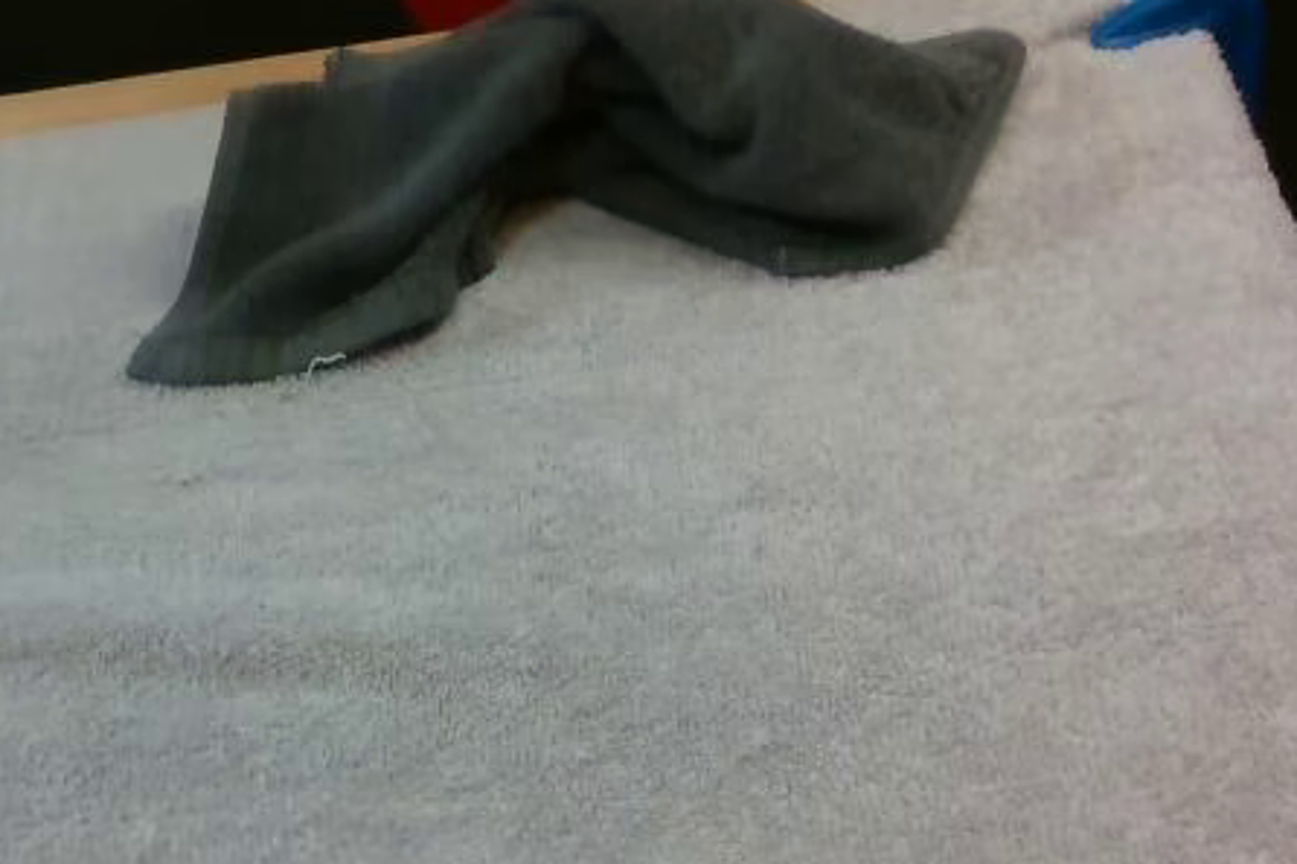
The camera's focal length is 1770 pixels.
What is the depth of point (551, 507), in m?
0.495
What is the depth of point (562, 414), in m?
0.521
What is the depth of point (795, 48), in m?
0.549
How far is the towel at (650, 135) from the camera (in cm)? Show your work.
Physical span ≈ 27.0 cm
Edges: (205, 216), (1018, 69)
Span in pixels = √((1018 − 205)² + (216 − 69)²) = 826 px
Distance from the camera = focal length × physical span / span in pixels = 1770 × 27.0 / 826 = 57.9 cm
